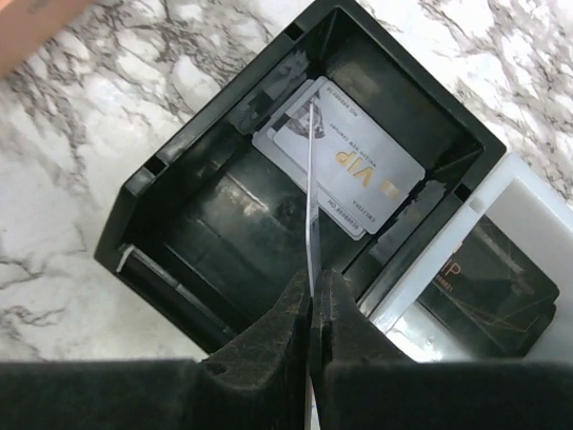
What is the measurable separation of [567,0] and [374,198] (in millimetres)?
216

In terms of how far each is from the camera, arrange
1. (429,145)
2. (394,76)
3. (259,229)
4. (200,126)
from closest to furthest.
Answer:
(200,126) → (394,76) → (429,145) → (259,229)

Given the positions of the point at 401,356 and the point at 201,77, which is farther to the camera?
the point at 201,77

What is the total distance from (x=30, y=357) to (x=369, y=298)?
0.195m

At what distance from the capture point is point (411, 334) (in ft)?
0.934

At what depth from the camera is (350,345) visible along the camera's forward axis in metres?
0.084

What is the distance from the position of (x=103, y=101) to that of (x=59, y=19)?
2.04 inches

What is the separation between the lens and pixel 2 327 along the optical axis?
0.271 m

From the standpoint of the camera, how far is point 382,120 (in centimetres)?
27.8

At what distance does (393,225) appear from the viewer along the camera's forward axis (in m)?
0.280

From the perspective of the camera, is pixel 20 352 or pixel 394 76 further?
pixel 20 352

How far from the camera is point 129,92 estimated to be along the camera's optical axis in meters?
0.289

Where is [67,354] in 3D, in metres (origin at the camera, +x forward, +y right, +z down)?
(0.271, -0.122, 0.079)

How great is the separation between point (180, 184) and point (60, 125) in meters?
0.095

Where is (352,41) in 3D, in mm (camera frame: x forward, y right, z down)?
(235, 35, -90)

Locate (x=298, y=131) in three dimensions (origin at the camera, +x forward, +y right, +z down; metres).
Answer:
(0.283, 0.008, -0.051)

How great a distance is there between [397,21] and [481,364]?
0.314 meters

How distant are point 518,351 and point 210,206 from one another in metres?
0.211

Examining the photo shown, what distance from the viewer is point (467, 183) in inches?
8.51

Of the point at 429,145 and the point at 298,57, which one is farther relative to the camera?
the point at 429,145

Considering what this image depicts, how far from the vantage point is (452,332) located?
0.903 feet

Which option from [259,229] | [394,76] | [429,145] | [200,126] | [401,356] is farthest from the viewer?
[259,229]

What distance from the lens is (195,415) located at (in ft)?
0.116
